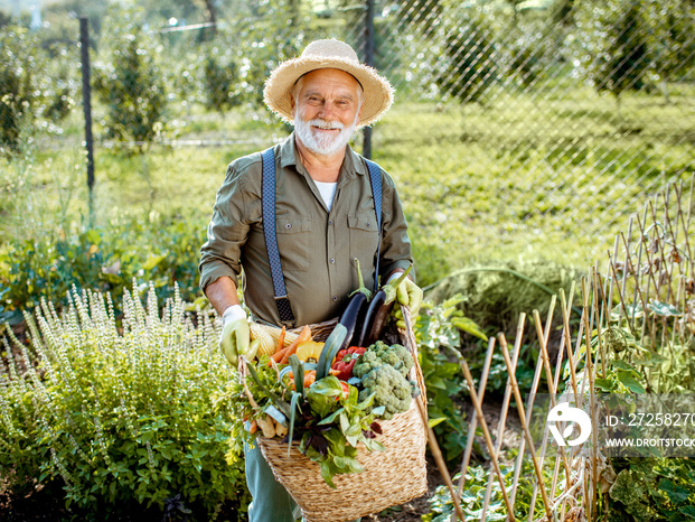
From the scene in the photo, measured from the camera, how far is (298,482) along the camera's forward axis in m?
1.53

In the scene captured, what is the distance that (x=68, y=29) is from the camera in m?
23.2

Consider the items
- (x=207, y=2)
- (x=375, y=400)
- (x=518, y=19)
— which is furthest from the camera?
(x=207, y=2)

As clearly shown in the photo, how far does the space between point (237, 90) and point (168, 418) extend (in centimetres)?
456

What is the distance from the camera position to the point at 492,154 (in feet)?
26.5

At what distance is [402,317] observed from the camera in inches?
76.7

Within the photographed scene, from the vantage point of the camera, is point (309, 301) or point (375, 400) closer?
point (375, 400)

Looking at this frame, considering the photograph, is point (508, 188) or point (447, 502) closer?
point (447, 502)

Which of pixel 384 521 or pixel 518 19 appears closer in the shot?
pixel 384 521

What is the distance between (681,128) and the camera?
837cm

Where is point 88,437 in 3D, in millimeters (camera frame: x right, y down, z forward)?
(-1007, 687, 2224)

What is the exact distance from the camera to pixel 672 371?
2.53 m

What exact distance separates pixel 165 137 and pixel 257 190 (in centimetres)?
549

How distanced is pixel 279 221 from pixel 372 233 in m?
0.36

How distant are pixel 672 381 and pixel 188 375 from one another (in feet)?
6.87

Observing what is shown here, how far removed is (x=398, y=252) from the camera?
228 cm

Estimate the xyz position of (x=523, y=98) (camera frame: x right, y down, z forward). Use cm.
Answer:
(317, -293, 1028)

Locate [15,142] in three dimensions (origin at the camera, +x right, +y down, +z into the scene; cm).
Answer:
(-394, -140, 677)

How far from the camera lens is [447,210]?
21.7 ft

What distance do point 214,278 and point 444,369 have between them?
150cm

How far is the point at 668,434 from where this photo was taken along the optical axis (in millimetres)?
2227

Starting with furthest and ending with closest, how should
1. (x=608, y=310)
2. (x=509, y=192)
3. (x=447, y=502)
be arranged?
(x=509, y=192) > (x=447, y=502) > (x=608, y=310)

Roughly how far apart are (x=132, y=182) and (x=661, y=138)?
767cm
